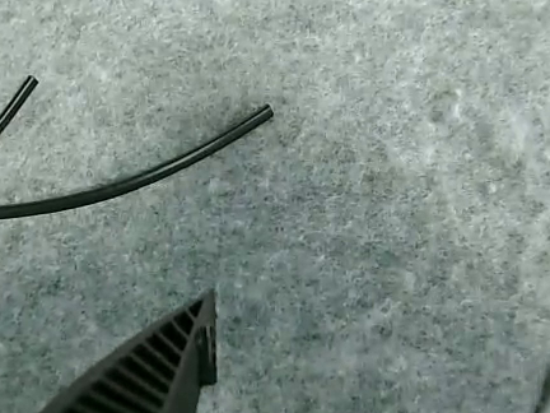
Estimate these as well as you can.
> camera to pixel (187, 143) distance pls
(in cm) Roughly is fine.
21cm
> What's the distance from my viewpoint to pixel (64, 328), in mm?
187mm
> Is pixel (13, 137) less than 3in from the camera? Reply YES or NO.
NO
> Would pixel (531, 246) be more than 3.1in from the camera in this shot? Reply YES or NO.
YES
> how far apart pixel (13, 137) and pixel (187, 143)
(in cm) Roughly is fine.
7cm
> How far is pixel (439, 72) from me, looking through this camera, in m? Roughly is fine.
0.21m
